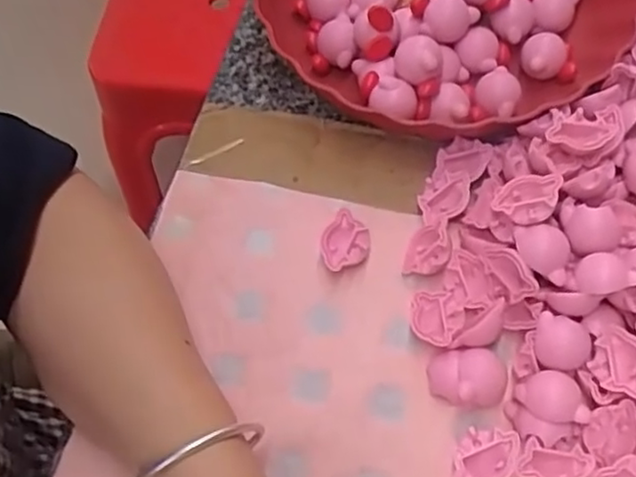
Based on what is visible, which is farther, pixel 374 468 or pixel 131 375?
pixel 374 468

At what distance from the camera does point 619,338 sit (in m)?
0.33

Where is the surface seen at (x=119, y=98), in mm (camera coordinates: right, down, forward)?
(-229, -162, 790)

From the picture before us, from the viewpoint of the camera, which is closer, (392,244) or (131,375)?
(131,375)

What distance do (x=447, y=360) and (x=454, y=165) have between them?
119 mm

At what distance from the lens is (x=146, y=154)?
34.07 inches

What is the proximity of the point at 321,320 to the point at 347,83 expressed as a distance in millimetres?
163

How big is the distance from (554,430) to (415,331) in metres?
0.09

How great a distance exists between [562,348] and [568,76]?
0.616 feet

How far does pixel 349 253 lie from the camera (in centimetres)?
37.8

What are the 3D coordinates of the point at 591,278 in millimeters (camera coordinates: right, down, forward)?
(136, 20, 331)

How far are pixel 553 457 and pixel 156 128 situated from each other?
63.4 cm

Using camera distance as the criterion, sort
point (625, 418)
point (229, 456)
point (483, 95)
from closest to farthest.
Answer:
point (229, 456) < point (625, 418) < point (483, 95)

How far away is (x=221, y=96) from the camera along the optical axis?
44.6 cm

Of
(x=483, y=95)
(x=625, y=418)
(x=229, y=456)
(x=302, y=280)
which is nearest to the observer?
(x=229, y=456)

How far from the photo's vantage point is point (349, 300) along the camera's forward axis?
377mm

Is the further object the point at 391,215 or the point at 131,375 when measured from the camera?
the point at 391,215

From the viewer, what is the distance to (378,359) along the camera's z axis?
362mm

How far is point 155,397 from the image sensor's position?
0.974ft

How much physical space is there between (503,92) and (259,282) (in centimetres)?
18.7

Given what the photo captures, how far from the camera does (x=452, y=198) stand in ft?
1.27

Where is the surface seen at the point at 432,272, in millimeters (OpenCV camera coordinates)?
(63, 19, 370)

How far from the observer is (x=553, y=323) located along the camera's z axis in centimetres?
33.8
